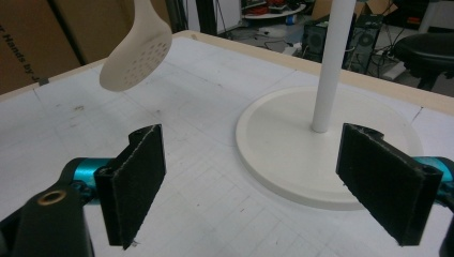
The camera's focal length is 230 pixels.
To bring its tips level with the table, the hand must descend 12.5 centimeters.
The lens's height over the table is 20.1 centimeters.
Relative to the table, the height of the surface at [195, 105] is 0.0 centimeters.
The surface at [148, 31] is 13.6 centimeters above the table.
